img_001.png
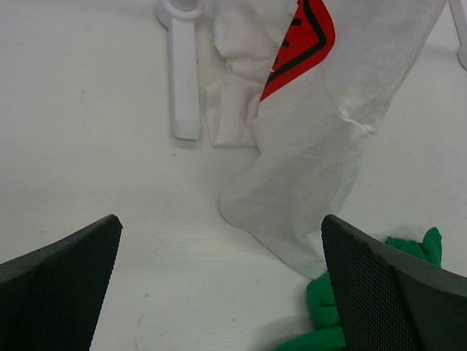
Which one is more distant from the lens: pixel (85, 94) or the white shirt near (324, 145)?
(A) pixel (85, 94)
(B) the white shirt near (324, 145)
A
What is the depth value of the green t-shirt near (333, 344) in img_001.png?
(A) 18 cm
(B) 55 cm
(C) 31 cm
C
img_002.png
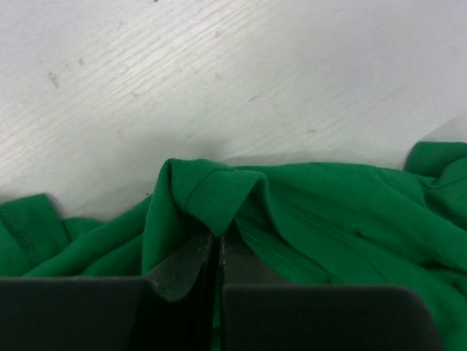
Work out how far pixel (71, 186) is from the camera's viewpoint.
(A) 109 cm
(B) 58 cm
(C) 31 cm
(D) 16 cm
D
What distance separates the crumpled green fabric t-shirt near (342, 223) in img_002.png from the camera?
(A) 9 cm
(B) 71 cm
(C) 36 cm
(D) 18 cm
D
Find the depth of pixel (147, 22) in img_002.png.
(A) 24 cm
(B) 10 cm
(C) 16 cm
C
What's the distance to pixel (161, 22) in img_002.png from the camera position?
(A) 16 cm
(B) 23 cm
A
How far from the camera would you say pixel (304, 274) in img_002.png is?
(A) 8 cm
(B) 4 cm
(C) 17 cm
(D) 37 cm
C
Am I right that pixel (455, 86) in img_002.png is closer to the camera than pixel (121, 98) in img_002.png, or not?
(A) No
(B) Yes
A
